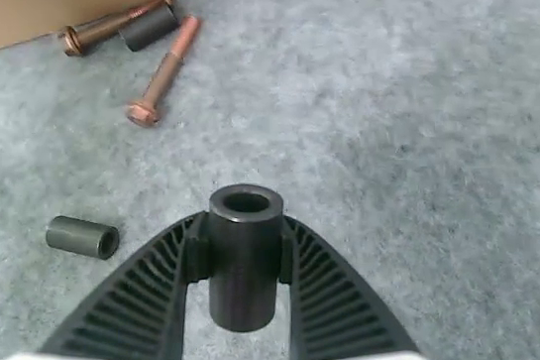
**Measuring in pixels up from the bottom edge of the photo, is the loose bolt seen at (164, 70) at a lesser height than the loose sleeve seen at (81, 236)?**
no

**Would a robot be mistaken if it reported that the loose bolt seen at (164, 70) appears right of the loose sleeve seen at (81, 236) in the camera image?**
no

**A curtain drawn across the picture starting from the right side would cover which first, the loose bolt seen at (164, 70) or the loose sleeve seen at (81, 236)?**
the loose bolt

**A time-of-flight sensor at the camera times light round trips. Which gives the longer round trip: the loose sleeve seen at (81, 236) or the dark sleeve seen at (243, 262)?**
the loose sleeve

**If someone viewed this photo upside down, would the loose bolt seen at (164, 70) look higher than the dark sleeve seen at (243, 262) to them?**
no

